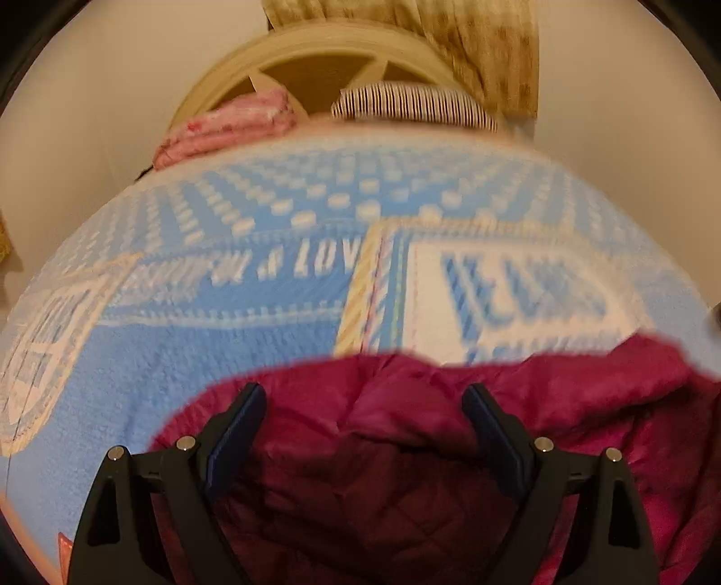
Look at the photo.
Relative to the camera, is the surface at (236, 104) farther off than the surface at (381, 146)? Yes.
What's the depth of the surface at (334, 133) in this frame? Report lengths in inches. 28.4 inches.
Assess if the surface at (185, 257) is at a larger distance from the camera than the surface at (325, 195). No.
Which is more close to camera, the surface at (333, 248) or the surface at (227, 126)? The surface at (333, 248).
